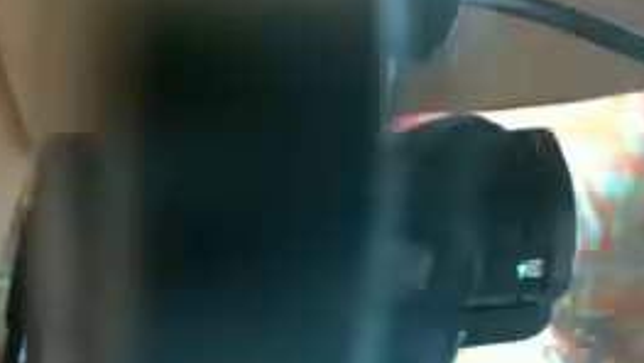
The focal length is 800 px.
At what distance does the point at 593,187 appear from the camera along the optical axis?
2.927 meters

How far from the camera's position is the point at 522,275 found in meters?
0.245

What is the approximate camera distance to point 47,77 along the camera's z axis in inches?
31.07

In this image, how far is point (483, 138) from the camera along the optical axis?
0.261 meters

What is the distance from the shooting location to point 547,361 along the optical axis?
3.433 metres

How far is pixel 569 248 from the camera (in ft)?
0.808

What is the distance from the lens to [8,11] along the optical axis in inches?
29.41

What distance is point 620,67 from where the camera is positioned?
0.844m
